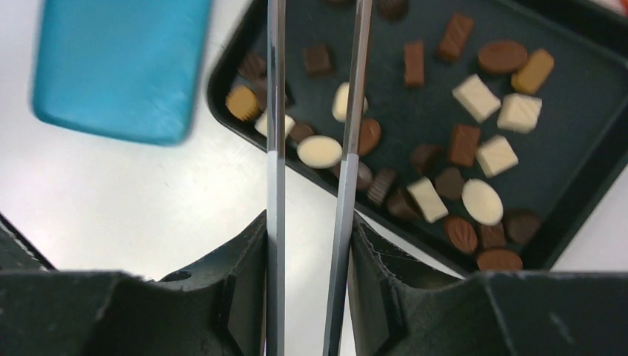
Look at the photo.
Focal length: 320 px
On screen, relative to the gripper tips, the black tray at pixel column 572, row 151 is higher.
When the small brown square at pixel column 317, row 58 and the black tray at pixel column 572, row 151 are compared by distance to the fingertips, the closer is the small brown square.
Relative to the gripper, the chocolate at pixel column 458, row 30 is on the right.
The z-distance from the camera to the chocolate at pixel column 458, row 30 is 0.273m.
